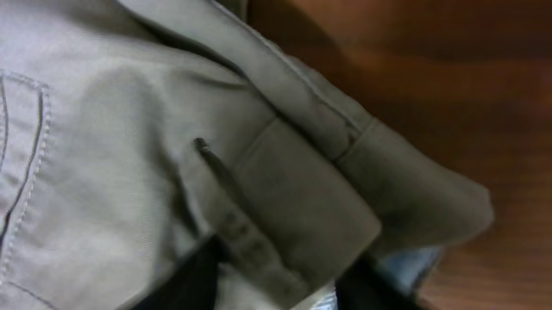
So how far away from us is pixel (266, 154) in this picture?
0.097 m.
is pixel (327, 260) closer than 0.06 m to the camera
No.
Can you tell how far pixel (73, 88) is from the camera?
0.108 m.
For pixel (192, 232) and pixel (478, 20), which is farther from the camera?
Pixel (192, 232).
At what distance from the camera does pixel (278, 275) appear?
0.100 m.
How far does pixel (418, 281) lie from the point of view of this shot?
0.096 m.
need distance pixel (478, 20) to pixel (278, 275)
0.104 m.
